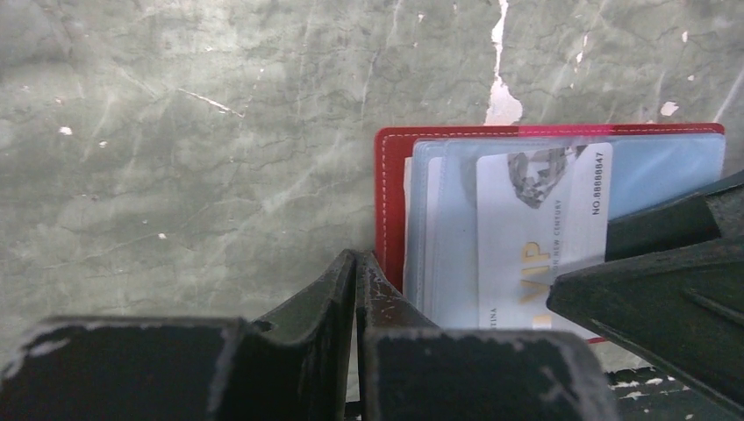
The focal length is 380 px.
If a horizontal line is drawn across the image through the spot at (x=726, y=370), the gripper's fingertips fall above it.
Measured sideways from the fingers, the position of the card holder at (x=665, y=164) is 125 millimetres to the right.
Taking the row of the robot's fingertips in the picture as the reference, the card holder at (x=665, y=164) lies above it.
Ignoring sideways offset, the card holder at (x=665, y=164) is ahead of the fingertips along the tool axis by 31 millimetres.
